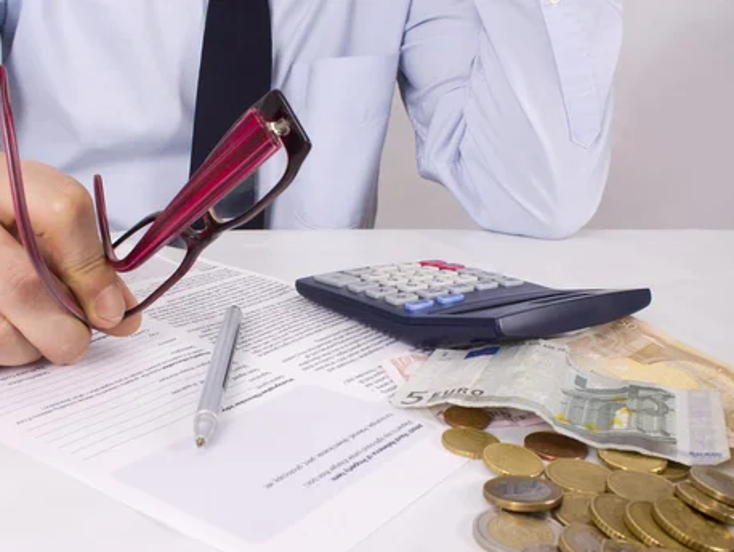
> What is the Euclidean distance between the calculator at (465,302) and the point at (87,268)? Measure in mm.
around 180 millimeters
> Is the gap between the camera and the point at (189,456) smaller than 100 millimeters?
no
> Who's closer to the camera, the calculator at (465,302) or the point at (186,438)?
the point at (186,438)
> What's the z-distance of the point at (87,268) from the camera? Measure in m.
around 0.379 meters
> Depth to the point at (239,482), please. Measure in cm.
around 31.2 centimeters
